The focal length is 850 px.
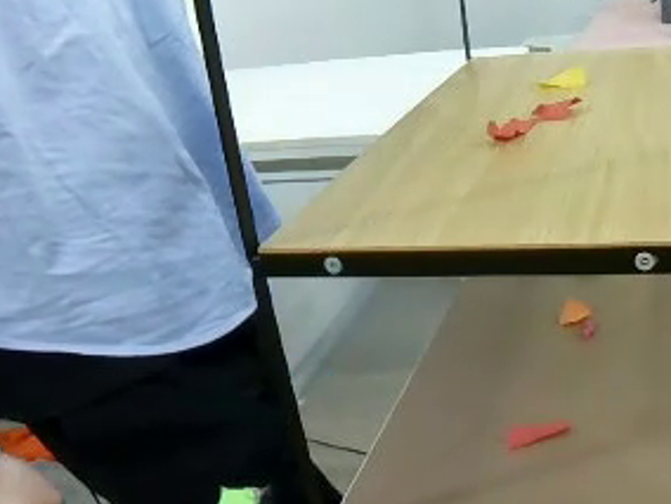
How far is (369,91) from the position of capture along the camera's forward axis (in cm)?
142.7

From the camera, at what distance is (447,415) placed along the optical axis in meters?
0.512

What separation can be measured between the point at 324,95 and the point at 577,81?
3.072 ft

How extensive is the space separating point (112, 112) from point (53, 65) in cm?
5.6

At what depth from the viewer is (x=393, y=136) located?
1.619 feet

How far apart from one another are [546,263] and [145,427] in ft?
1.364

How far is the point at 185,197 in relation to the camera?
2.076 ft

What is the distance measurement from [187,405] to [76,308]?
0.427 ft

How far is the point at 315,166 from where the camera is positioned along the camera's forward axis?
4.172 feet

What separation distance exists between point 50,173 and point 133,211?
72 mm

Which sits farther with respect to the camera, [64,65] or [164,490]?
[164,490]

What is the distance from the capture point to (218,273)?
2.166 feet

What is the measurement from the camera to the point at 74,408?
0.609 m

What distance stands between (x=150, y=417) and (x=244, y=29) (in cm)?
162.0

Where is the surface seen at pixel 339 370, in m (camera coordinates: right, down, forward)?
(0.006, 0.309, 2.221)

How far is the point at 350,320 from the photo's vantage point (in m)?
2.456

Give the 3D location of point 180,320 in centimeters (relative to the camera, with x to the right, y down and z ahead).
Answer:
(-11.7, 5.1, 63.4)

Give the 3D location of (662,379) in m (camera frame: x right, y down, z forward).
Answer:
(0.201, 0.079, 0.495)

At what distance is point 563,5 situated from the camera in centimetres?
327.6
